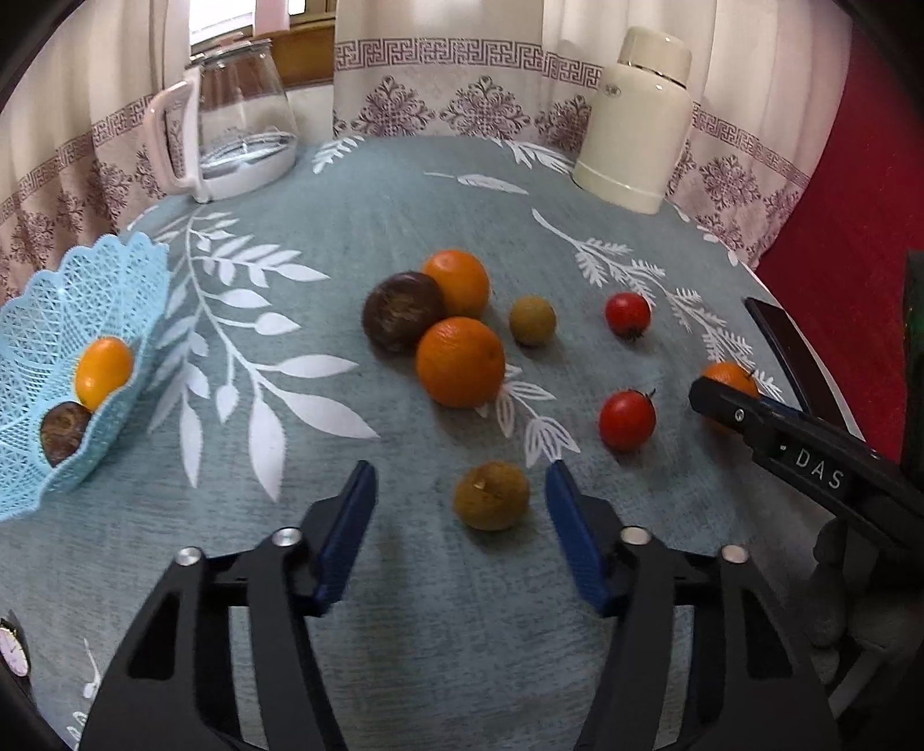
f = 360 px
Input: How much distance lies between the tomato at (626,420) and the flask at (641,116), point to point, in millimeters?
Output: around 364 millimeters
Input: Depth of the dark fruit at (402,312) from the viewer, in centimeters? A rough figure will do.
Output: around 17 centimeters
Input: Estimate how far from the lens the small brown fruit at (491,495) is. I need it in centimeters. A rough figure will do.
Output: around 12 centimeters
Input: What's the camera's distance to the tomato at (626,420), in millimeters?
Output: around 144 millimeters
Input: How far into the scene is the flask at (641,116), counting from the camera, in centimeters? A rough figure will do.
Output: around 28 centimeters
